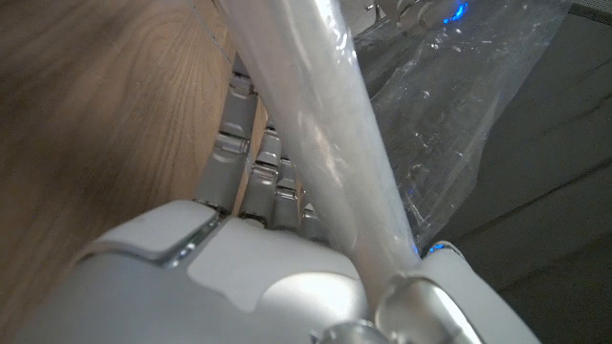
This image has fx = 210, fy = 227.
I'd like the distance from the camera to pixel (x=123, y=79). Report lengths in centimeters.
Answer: 16.7
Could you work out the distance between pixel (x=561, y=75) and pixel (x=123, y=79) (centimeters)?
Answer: 81.3
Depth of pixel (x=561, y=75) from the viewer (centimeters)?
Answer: 49.2
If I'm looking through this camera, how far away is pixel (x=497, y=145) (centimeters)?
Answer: 46.7
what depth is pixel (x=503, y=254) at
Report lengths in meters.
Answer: 0.367
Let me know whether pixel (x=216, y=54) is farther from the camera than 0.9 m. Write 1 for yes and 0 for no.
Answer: 0
